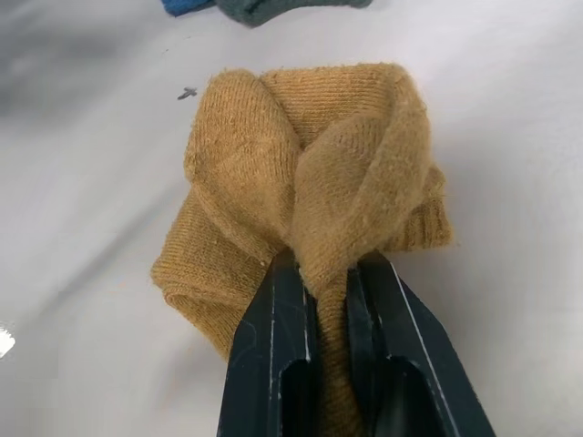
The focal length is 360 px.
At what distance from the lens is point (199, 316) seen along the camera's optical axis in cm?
9.3

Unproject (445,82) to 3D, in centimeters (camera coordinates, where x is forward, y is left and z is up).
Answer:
(14.0, -6.2, 5.5)

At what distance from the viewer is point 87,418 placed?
0.104 meters

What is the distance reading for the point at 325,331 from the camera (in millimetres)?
64

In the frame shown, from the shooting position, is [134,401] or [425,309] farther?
[134,401]

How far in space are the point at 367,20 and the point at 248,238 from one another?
0.130m

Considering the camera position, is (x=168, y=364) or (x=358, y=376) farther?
(x=168, y=364)

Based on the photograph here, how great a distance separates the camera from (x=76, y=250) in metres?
0.133

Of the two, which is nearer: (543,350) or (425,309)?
(425,309)

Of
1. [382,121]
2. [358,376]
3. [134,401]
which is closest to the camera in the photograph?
[358,376]

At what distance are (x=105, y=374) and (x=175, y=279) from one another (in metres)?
0.046

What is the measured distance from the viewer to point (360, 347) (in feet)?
0.198

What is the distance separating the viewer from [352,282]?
66 millimetres

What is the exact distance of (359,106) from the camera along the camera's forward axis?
3.58 inches

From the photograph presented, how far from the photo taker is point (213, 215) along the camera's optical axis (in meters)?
0.095

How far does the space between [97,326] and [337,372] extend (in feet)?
0.297

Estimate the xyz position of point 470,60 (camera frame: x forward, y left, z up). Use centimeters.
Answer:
(14.4, -7.4, 6.5)

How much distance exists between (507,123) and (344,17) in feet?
0.298

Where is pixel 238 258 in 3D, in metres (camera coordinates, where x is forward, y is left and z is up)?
(0.096, 0.013, -0.010)

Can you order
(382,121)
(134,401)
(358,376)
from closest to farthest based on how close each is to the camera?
(358,376), (382,121), (134,401)

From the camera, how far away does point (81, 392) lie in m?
0.108

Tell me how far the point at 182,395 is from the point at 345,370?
6.2 centimetres
